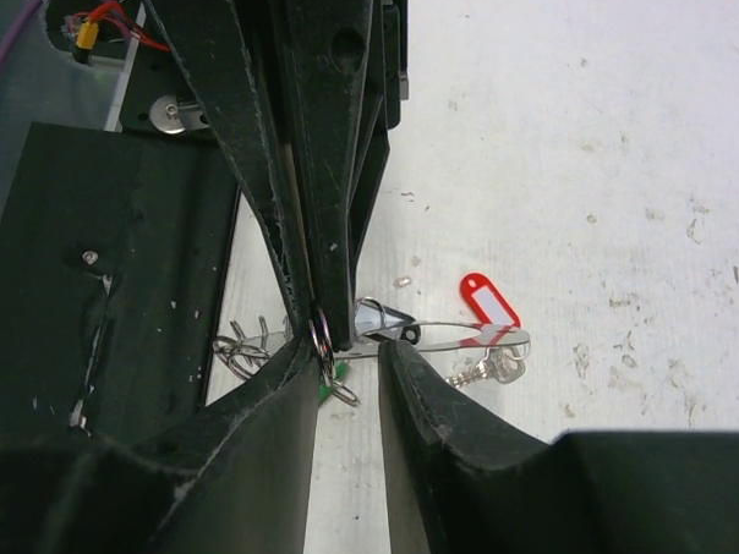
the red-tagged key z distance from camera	0.337 m.
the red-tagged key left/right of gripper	Right.
